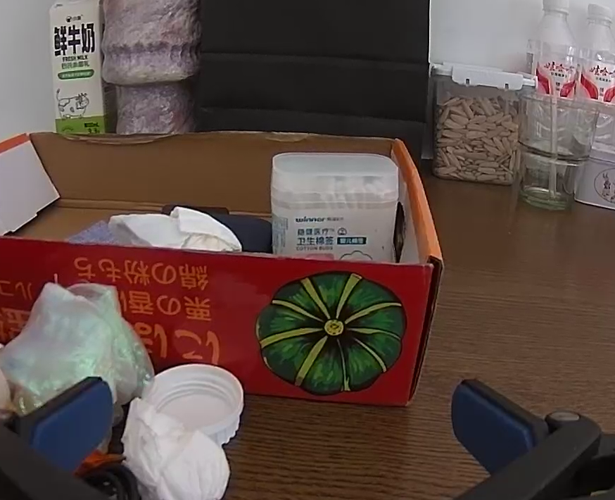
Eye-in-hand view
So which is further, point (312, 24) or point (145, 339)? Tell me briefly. Point (312, 24) sits farther back.
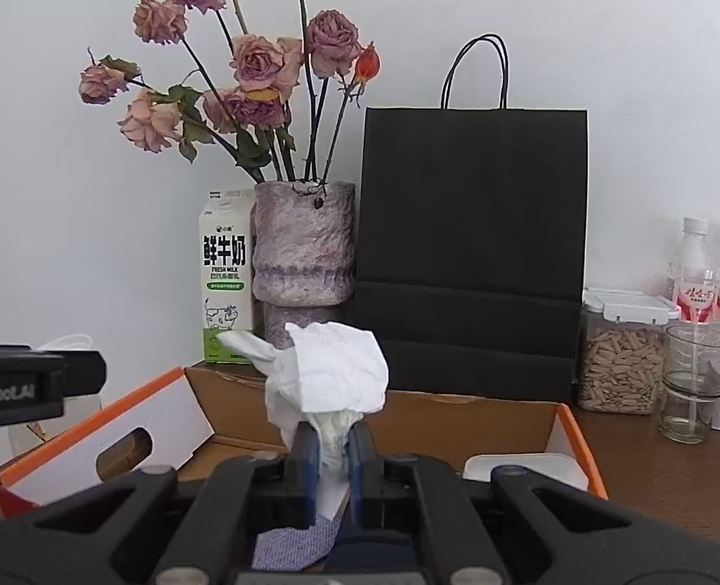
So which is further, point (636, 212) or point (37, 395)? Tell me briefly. Point (636, 212) sits farther back.
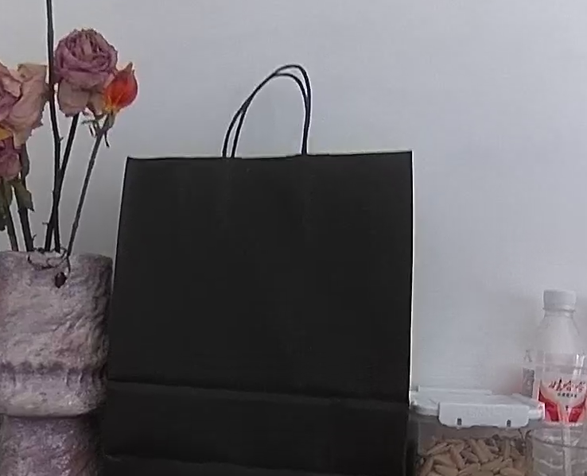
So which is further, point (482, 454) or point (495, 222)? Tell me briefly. Point (495, 222) sits farther back.
